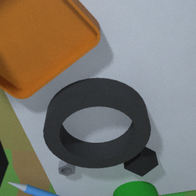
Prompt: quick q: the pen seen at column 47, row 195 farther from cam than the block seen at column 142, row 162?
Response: yes

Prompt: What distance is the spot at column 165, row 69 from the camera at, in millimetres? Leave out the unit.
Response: 257

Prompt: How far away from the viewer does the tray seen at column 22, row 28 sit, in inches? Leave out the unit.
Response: 8.9

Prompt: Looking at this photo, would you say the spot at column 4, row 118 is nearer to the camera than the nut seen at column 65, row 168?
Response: yes

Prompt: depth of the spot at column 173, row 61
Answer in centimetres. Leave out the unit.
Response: 25.1

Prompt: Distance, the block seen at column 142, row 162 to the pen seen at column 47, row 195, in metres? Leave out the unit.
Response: 0.139

